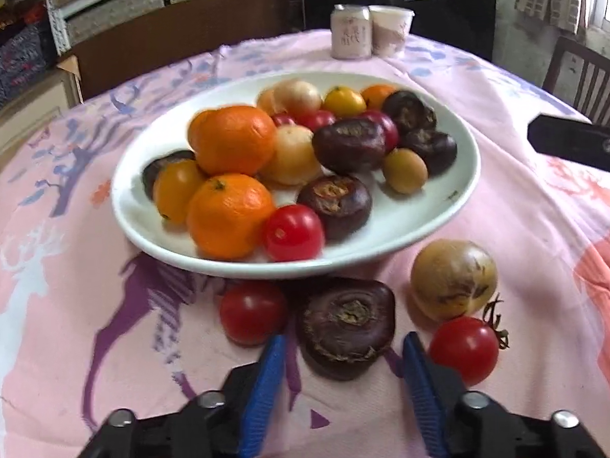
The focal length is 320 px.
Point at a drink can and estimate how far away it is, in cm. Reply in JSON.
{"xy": [351, 32], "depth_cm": 38.2}
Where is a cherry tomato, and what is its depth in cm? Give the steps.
Pixel: (253, 311)
Edges: (219, 317), (289, 308)
Span in pixels = √((289 − 219)² + (317 − 308)²) = 71 px
Real span ≈ 3.1 cm
Distance from the camera = focal length × real span ÷ span in pixels = 320 × 3.1 ÷ 71 = 14.0 cm
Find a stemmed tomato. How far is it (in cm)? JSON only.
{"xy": [465, 348], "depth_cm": 11.0}
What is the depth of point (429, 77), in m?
0.361
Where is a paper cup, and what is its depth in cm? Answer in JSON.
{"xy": [390, 28], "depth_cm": 38.9}
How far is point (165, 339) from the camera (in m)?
0.138
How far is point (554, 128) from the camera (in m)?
0.102
